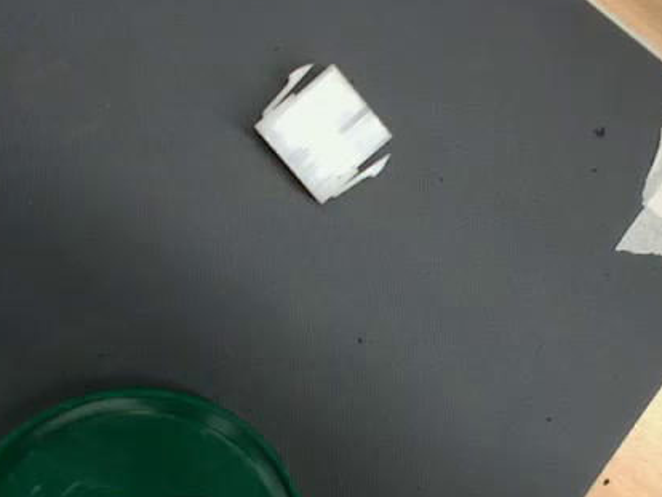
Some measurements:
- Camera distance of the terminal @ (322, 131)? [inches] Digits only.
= 9.6
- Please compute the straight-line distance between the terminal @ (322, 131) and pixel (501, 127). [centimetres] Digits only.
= 4.7
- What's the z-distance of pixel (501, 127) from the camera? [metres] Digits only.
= 0.251
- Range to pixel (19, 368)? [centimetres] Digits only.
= 24.9
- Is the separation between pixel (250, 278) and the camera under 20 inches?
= yes
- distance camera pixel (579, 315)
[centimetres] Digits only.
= 25.5
